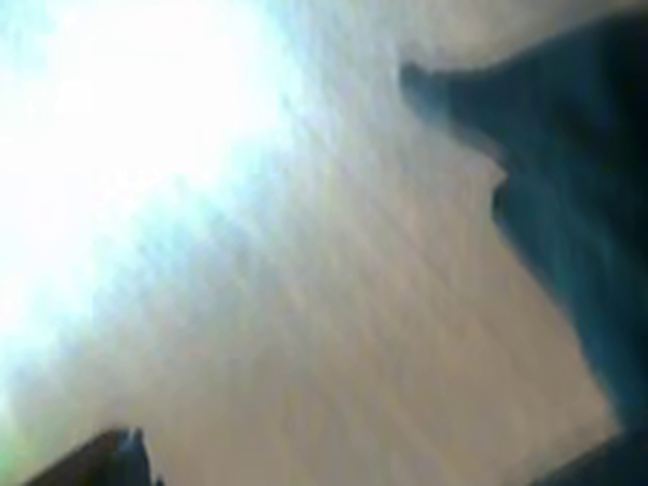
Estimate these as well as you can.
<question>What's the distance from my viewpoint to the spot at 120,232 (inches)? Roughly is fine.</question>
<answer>12</answer>
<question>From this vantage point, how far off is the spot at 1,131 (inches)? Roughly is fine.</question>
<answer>13</answer>
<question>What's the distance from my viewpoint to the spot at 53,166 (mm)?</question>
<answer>314</answer>
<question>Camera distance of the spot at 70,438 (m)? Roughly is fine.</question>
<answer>0.33</answer>
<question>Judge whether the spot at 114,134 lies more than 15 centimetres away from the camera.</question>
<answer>yes</answer>
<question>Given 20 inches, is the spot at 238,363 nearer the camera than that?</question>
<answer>yes</answer>
